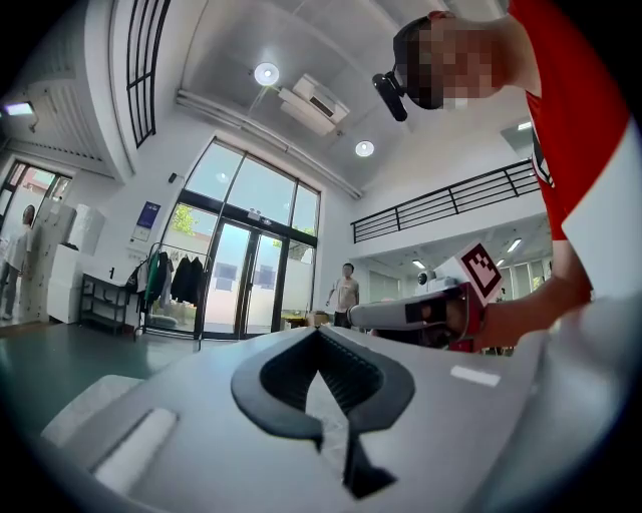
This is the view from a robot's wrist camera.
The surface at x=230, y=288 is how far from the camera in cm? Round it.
Roughly 273 centimeters from the viewpoint.
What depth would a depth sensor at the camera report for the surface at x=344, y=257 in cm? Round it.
474 centimeters, roughly.
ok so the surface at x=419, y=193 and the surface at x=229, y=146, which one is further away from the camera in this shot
I'd go with the surface at x=419, y=193.
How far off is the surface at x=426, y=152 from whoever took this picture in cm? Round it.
The depth is 347 centimeters.
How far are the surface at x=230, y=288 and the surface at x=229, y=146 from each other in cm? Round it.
Around 349 centimeters.
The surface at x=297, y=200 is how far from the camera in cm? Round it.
About 428 centimeters from the camera.
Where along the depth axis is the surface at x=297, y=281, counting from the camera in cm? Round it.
It's 381 centimeters away.
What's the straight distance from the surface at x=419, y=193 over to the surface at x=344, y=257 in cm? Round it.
The distance is about 288 centimeters.
